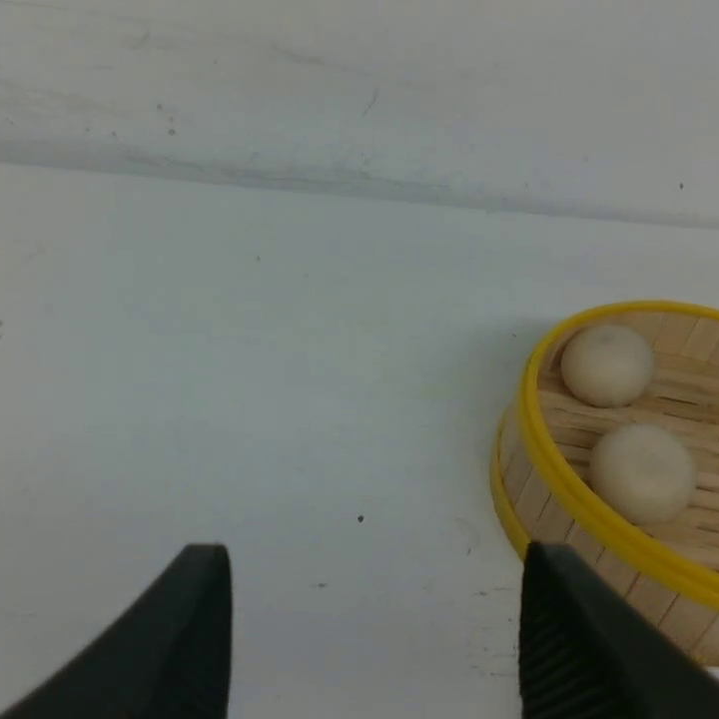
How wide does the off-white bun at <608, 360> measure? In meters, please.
I'd estimate 0.053 m.
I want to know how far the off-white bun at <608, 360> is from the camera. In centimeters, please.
52.0 cm.
